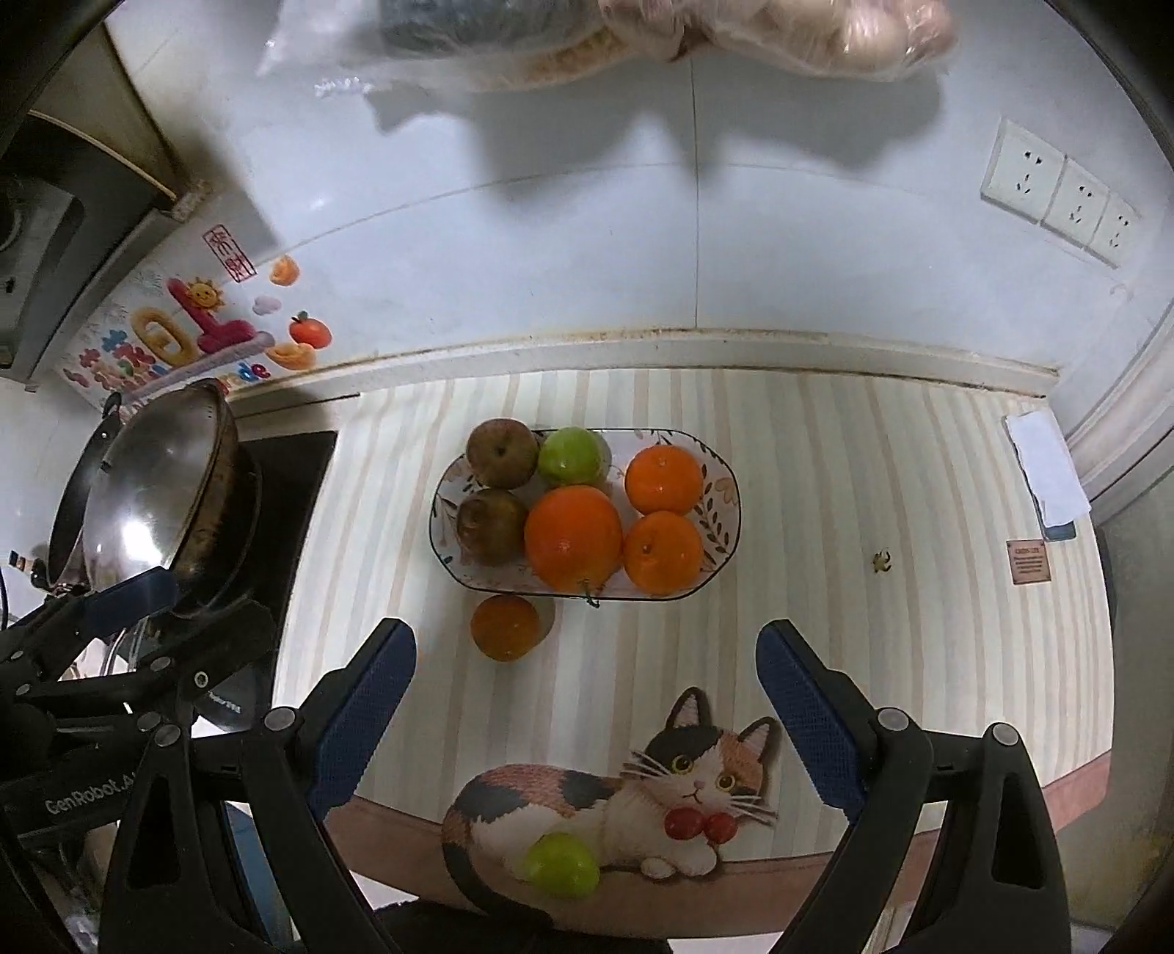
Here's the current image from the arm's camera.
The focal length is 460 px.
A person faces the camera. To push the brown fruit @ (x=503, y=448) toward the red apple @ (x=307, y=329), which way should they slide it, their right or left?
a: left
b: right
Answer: b
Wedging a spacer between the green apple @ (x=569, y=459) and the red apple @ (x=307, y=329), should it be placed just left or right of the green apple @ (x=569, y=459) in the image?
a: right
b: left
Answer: b
